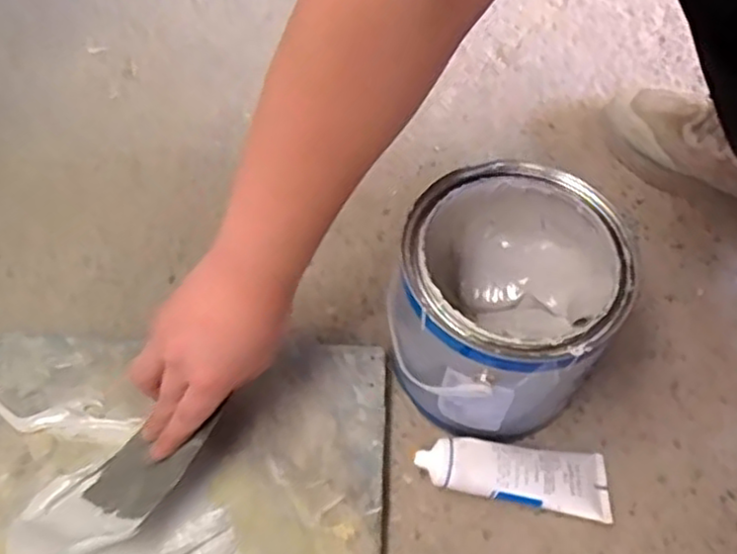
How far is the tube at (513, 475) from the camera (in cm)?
52.4
